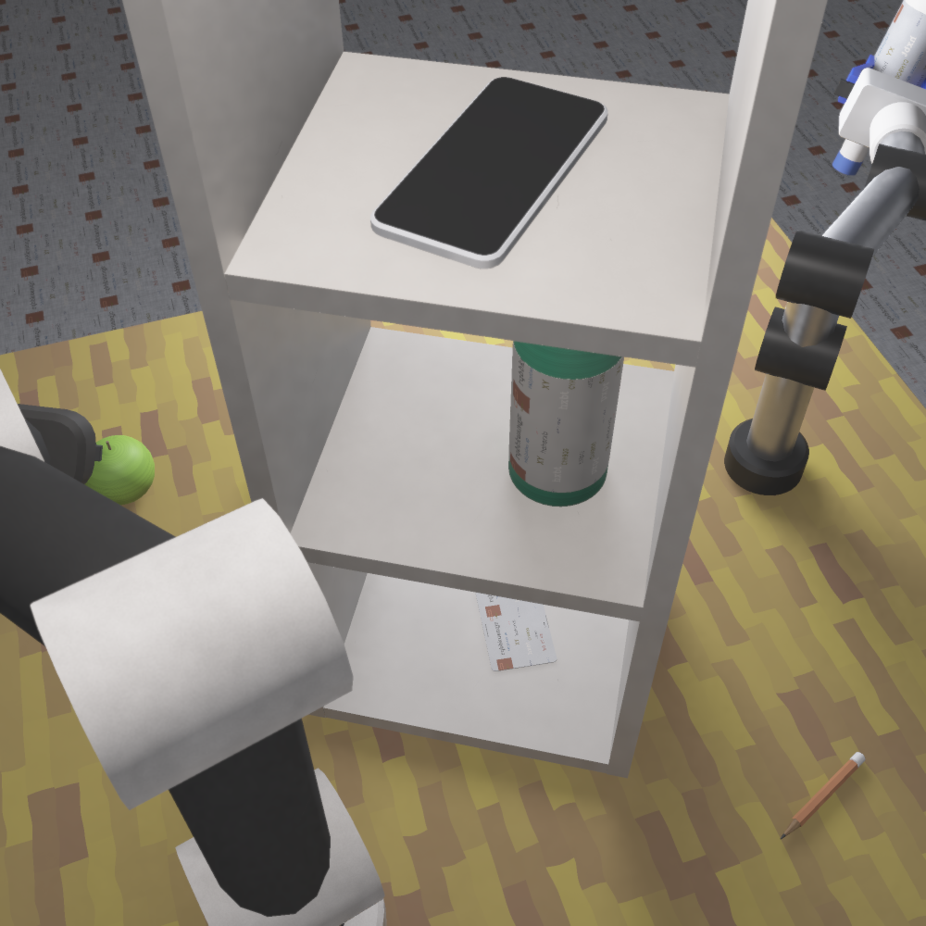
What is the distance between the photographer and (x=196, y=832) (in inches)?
21.75

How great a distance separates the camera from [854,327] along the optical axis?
3.809ft

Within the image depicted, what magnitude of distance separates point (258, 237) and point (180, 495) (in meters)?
0.529

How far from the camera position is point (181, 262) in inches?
93.48

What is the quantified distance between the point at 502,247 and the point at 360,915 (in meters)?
0.476

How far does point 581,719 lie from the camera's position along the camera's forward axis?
2.820ft

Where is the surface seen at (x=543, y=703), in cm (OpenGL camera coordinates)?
(6.3, -19.0, -86.9)

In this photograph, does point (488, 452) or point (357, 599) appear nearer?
point (488, 452)

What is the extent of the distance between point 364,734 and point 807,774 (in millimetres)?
344

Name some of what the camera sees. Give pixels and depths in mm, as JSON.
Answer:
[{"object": "card", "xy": [515, 632], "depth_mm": 909}, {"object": "pencil", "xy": [824, 793], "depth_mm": 829}]

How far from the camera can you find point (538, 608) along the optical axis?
0.923 metres

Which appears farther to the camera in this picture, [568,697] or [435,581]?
[568,697]

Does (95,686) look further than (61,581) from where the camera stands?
No

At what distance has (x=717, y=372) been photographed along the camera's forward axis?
0.505m

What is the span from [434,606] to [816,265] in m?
0.409

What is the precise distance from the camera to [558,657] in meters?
0.895

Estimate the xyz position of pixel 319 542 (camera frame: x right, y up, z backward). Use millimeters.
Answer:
(-91, -50, -697)

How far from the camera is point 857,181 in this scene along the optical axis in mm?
2535
